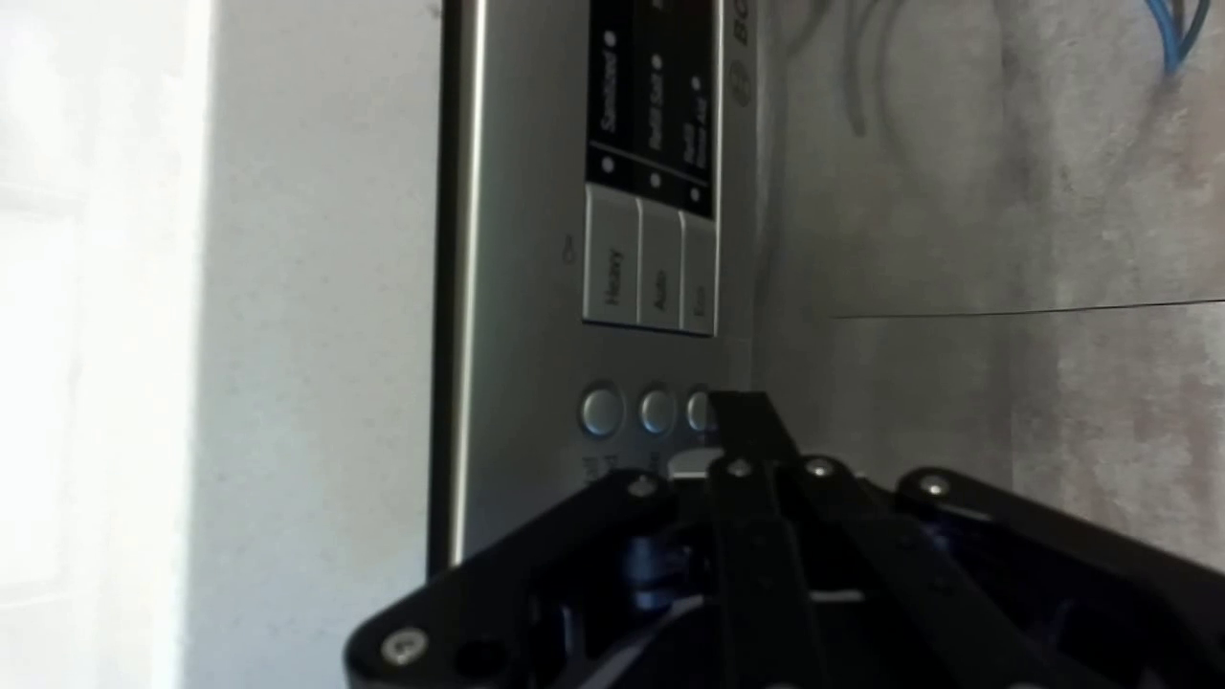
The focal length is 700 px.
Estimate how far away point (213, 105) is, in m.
0.095
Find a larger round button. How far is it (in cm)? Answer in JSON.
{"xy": [601, 410], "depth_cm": 14.8}
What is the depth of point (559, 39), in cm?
14.1
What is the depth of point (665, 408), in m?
0.162
